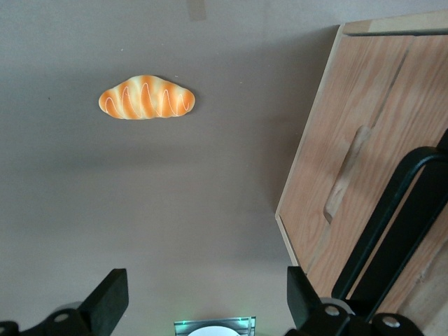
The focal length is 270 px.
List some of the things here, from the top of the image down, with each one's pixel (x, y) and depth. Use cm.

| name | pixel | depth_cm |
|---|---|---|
| orange striped bread | [148, 96] | 38.0 |
| wooden cabinet | [379, 99] | 27.9 |

